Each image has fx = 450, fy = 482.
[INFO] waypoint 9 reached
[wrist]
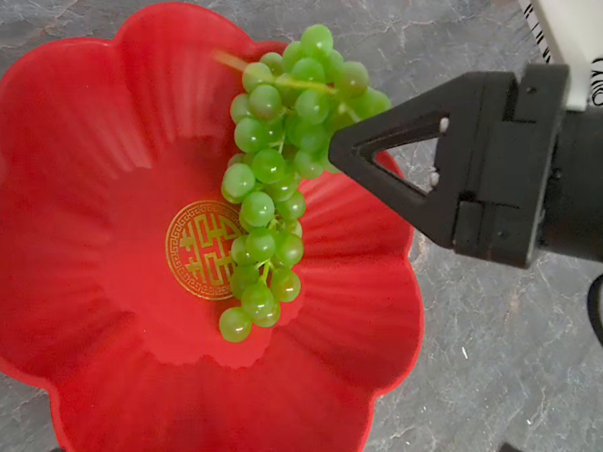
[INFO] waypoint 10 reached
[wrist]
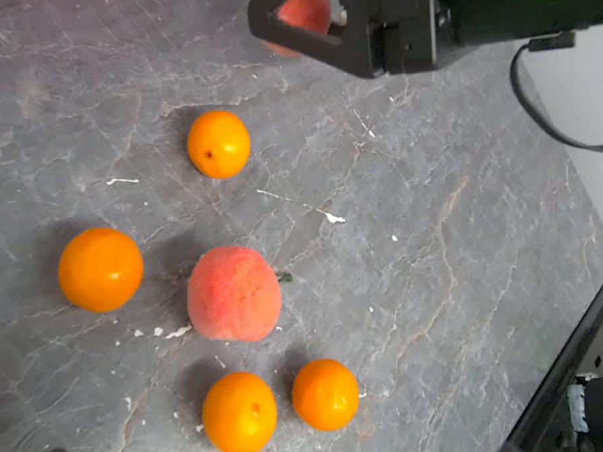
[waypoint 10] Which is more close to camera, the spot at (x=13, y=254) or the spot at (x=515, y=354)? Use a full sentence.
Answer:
Depth-wise, of the spot at (x=13, y=254) and the spot at (x=515, y=354), the nearer is the spot at (x=13, y=254).
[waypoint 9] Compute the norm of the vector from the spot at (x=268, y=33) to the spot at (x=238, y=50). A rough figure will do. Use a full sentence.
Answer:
As the crow flies, the spot at (x=268, y=33) to the spot at (x=238, y=50) is 9 centimetres.
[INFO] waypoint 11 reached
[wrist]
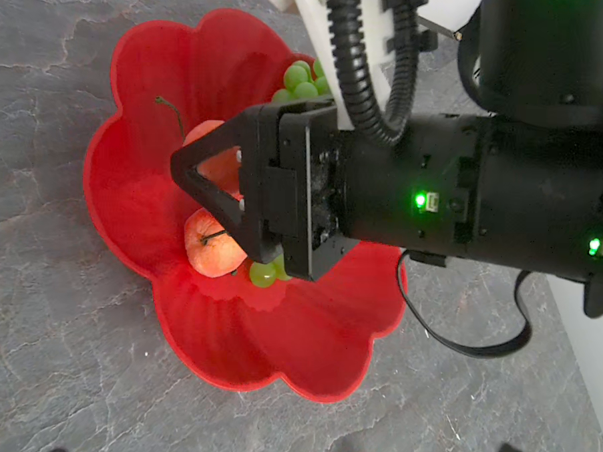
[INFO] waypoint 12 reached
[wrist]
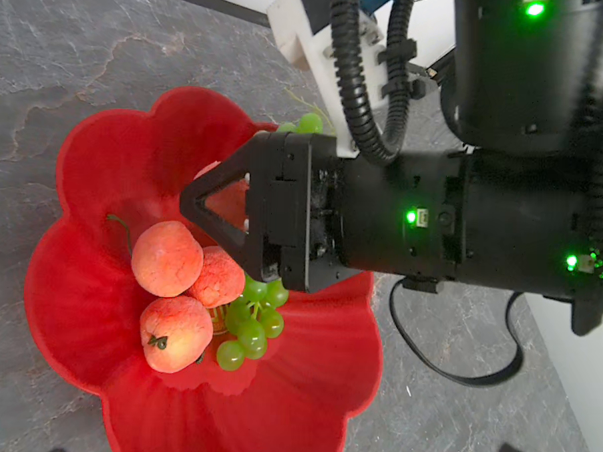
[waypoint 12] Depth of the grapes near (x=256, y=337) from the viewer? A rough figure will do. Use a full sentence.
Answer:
Relative to the camera, the grapes near (x=256, y=337) sit at a depth of 30 centimetres.
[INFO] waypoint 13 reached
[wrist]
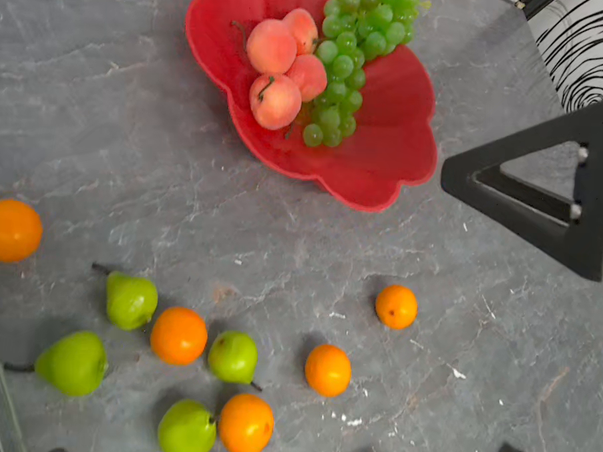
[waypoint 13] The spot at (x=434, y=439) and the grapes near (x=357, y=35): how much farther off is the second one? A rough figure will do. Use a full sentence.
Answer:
From the viewpoint, the grapes near (x=357, y=35) are farther than the spot at (x=434, y=439) by approximately 6 centimetres.
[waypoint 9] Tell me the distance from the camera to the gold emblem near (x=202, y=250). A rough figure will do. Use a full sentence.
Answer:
The gold emblem near (x=202, y=250) is at a depth of 27 centimetres.
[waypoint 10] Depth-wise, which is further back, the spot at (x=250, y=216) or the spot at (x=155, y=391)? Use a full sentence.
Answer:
Of the spot at (x=250, y=216) and the spot at (x=155, y=391), the more remote from the camera is the spot at (x=250, y=216).
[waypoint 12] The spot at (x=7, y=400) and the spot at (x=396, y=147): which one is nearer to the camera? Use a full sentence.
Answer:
Between the spot at (x=7, y=400) and the spot at (x=396, y=147), the lens is nearest to the spot at (x=396, y=147).
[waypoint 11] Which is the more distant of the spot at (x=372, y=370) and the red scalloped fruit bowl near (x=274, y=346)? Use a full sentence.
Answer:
Comparing how far the spot at (x=372, y=370) and the red scalloped fruit bowl near (x=274, y=346) are from the camera, the farther is the spot at (x=372, y=370).
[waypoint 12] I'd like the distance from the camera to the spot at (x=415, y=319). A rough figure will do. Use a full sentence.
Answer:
The distance from the camera to the spot at (x=415, y=319) is 48 centimetres.
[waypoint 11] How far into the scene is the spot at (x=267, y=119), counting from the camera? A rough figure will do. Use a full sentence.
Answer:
The camera is separated from the spot at (x=267, y=119) by 18 centimetres.
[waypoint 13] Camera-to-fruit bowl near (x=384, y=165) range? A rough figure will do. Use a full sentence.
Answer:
The z-distance from the camera to the fruit bowl near (x=384, y=165) is 41 centimetres.
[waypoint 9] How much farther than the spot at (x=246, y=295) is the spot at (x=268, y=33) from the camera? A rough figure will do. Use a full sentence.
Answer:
The front-to-back separation from the spot at (x=246, y=295) back to the spot at (x=268, y=33) is 10 centimetres.
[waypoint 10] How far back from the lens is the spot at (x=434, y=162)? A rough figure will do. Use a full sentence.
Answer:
The image puts the spot at (x=434, y=162) at a depth of 38 centimetres.
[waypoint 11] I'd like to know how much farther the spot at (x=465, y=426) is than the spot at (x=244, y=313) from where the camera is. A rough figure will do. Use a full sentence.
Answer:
The front-to-back separation from the spot at (x=244, y=313) back to the spot at (x=465, y=426) is 14 centimetres.
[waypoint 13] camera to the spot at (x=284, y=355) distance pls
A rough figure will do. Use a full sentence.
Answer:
The estimated depth of the spot at (x=284, y=355) from the camera is 33 centimetres.
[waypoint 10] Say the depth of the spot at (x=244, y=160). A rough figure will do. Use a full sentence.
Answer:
Along the camera's viewing axis, the spot at (x=244, y=160) is 23 centimetres out.
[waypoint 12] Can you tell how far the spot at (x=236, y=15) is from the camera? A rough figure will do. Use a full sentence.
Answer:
The distance from the camera to the spot at (x=236, y=15) comes out to 48 centimetres.
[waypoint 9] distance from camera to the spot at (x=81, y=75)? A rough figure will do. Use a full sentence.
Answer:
Looking through the camera, the spot at (x=81, y=75) is about 22 centimetres away.
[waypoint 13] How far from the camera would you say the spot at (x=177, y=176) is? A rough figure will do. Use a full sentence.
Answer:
Measured from the camera, the spot at (x=177, y=176) is 33 centimetres away.
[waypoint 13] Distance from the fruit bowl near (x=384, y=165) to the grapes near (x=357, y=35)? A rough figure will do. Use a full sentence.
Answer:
The distance from the grapes near (x=357, y=35) to the fruit bowl near (x=384, y=165) is 12 centimetres.
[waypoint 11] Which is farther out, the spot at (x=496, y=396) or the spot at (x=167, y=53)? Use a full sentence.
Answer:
Looking at the spot at (x=496, y=396) and the spot at (x=167, y=53), the one further back is the spot at (x=496, y=396).
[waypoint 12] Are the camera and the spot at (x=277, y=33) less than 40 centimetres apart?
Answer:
yes
